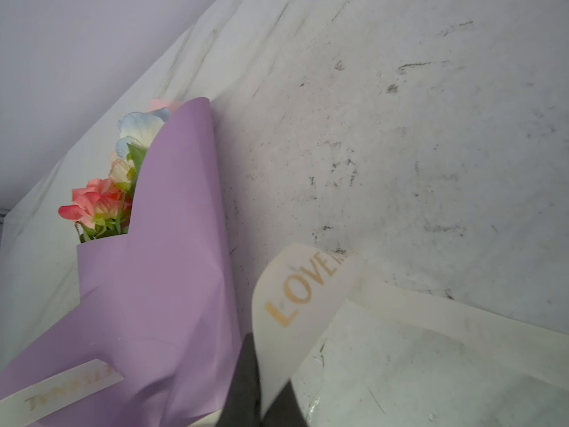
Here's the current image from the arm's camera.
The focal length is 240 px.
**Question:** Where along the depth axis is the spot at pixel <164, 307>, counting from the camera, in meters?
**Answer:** around 0.230 m

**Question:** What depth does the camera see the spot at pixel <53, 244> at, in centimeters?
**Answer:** around 40.8 cm

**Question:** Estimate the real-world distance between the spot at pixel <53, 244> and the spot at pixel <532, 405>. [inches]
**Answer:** around 24.4 in

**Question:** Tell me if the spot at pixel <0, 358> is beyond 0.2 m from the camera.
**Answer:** yes

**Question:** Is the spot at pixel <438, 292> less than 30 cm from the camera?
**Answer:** yes

